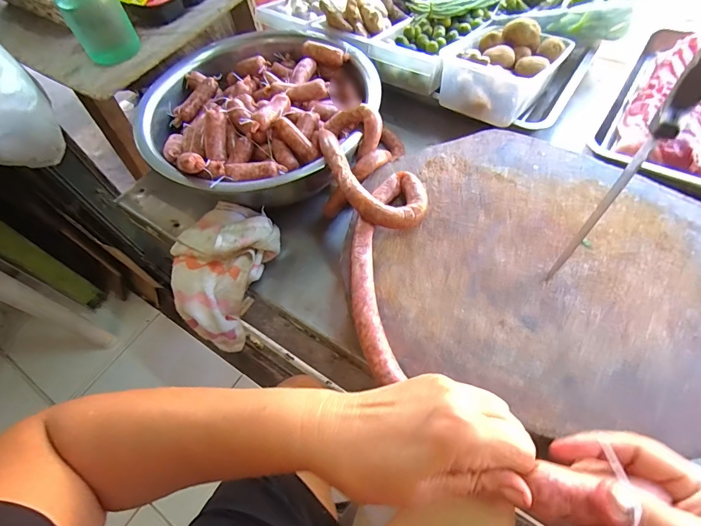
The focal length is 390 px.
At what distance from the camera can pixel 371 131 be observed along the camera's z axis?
0.54m

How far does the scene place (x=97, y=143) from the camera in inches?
72.00

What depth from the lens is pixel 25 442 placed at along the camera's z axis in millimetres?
261

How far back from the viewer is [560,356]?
39.0 centimetres

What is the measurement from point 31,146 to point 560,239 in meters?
0.86

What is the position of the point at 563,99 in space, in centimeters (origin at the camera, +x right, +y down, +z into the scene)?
(36.3, -27.8, 65.7)

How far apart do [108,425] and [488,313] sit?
354mm

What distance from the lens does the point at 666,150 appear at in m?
0.56

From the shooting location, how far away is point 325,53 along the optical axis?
0.64 meters

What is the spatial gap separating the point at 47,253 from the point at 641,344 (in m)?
1.34

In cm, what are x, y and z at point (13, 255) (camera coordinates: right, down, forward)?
(-90.1, -2.0, 103.0)

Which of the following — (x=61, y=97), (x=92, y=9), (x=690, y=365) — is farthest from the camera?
(x=61, y=97)

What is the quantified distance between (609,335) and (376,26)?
595 mm

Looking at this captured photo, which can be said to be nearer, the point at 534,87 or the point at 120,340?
the point at 534,87

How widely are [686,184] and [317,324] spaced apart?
565mm

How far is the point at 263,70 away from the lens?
25.18 inches

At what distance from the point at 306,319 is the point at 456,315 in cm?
21.6

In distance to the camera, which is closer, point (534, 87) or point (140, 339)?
point (534, 87)

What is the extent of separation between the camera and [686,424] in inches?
13.62

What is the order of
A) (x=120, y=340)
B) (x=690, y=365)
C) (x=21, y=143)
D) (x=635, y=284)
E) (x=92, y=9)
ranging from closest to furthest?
(x=690, y=365) < (x=635, y=284) < (x=92, y=9) < (x=21, y=143) < (x=120, y=340)

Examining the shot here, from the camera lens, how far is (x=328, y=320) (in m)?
0.53

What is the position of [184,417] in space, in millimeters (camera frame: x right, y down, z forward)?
(-112, 104, 260)

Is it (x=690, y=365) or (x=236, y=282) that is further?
(x=236, y=282)
